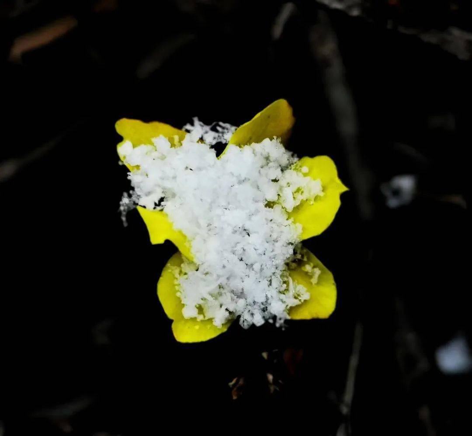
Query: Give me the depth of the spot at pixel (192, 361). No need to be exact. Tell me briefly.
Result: Estimated at 71 millimetres.
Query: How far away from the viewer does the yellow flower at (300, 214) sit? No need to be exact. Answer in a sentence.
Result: I'd say 55 millimetres.
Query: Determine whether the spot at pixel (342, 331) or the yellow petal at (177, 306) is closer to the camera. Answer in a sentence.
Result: The yellow petal at (177, 306) is the nearer one.
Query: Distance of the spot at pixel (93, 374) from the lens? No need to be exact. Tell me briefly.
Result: 80 millimetres or so.
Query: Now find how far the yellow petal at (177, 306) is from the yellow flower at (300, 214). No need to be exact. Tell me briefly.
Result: Somewhere around 13 millimetres.
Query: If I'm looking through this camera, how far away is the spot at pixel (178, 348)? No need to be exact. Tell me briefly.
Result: About 72 millimetres from the camera.
